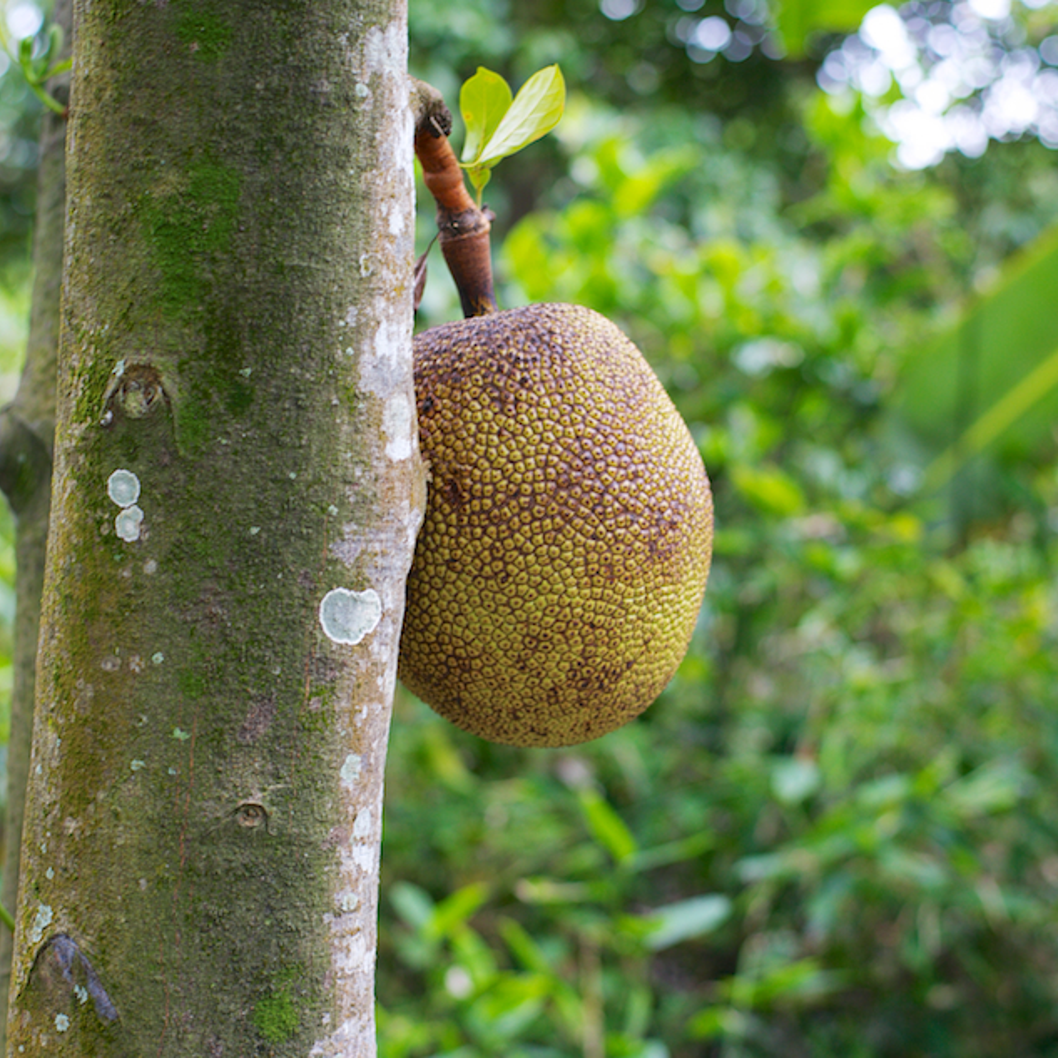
> depth of the spot at x=605, y=630
Measure in meters. No need to be exact. Digits only.
0.77
> Estimate depth: the jackfruit at x=549, y=529. Measure in meters. No need to be exact. Digits only.
0.75
> How far is the fruit stalk attachment at x=453, y=204 from me, looking through this camera, in meters? No need to be exact. Digits only.
0.78
